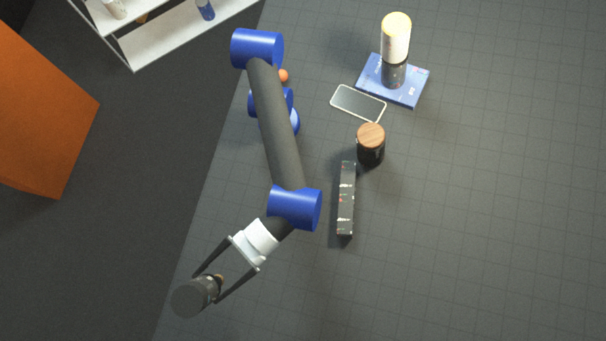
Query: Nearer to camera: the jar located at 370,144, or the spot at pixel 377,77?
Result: The jar located at 370,144.
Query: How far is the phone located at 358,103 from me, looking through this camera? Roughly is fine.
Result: About 1.3 m.
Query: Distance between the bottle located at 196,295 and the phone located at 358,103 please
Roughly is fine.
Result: About 0.7 m.
